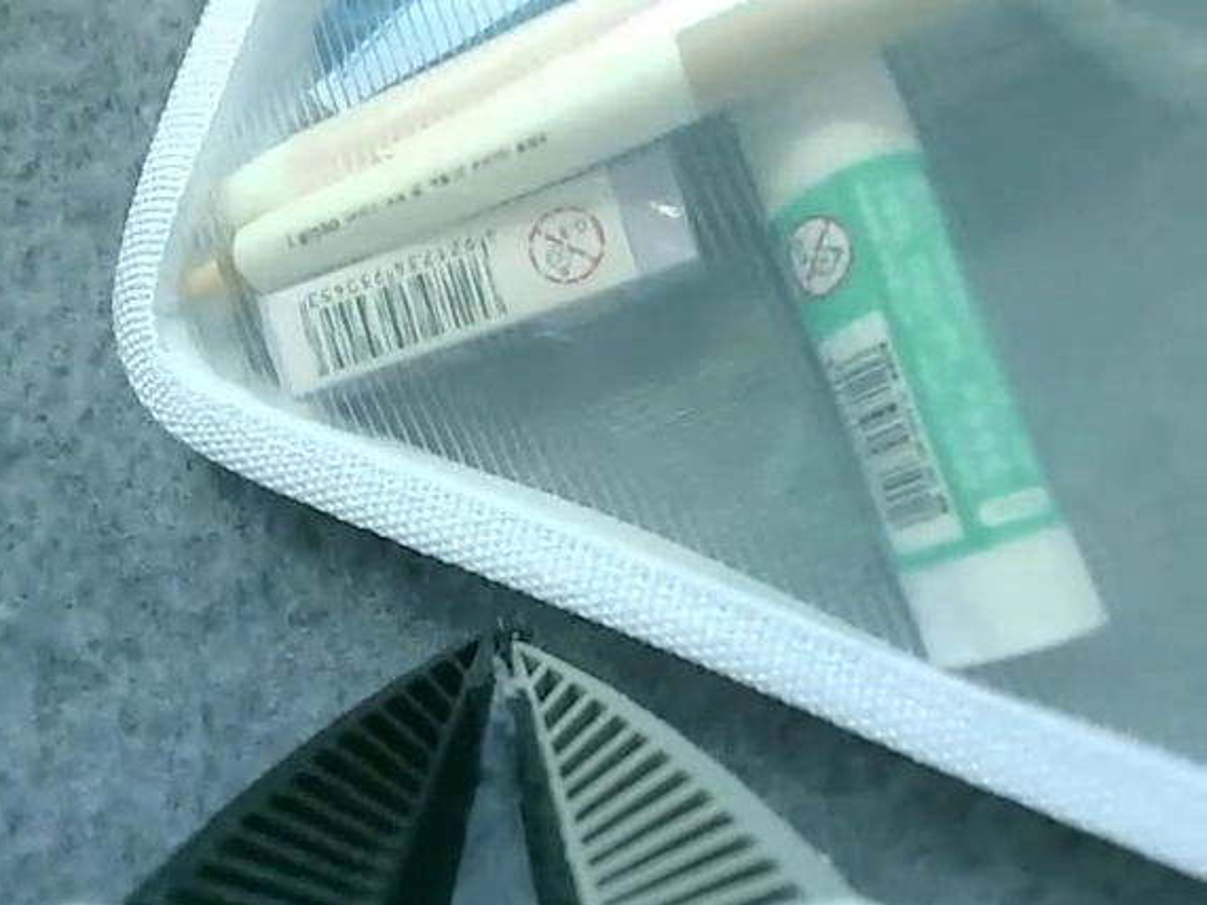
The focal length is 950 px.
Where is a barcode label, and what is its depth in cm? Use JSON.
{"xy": [871, 390], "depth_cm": 12.7}
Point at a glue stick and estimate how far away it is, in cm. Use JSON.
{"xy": [998, 586], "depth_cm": 12.0}
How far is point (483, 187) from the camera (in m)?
0.13
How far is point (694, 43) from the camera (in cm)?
12.4
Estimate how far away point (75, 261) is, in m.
0.16
